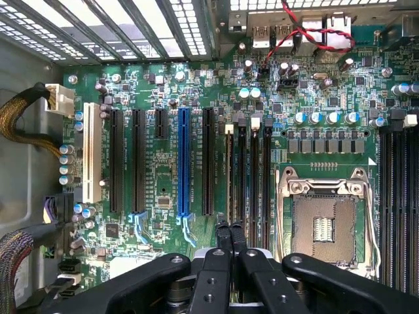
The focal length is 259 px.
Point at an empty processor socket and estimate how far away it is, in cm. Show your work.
Location: (322, 226)
Edges: (294, 228), (354, 229)
Apparent span = √((354 − 294)² + (229 − 228)²) = 60 px
True span ≈ 4.7 cm
Depth = focal length × true span ÷ apparent span = 259 × 4.7 ÷ 60 = 20.3 cm
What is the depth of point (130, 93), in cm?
23.0
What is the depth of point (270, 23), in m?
0.196
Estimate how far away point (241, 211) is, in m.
0.216
